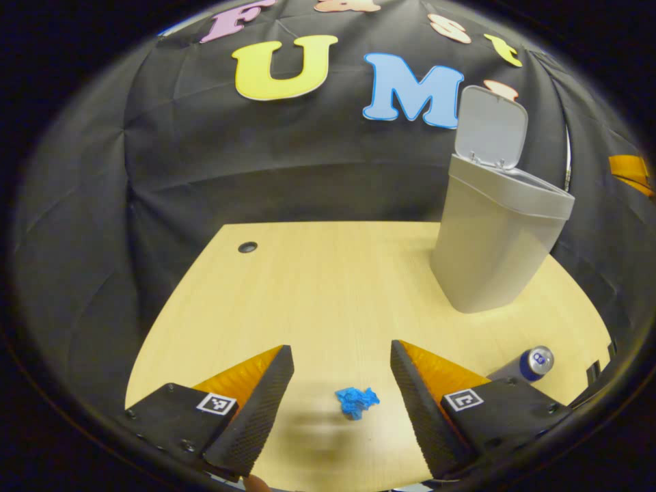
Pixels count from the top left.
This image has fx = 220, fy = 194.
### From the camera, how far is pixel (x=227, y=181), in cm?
I'd say 64.7 cm.

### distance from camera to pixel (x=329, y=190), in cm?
68.3 cm from the camera.

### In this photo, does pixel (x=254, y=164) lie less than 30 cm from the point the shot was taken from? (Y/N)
N

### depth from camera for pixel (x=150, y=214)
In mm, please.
The camera is 680 mm from pixel (x=150, y=214).

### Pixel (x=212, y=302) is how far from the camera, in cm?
It's 39.8 cm away.

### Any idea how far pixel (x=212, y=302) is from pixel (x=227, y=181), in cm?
I get 46.2 cm.

